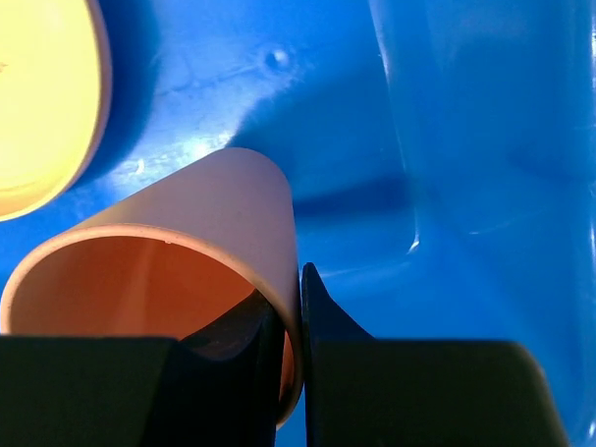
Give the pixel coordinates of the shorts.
shorts not found
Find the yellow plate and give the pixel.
x=27, y=95
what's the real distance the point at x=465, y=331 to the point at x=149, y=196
16.8 cm
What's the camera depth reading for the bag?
not in this picture
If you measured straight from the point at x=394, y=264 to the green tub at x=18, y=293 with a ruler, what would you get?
can't see any green tub
